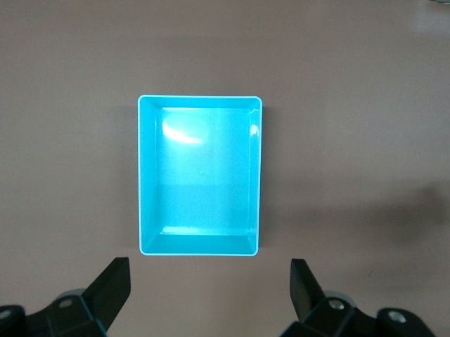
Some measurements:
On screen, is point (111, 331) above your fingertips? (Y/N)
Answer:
N
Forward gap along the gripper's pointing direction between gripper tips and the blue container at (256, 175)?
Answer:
422mm
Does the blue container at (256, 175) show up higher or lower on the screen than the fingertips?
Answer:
higher
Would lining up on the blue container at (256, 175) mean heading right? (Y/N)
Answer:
Y
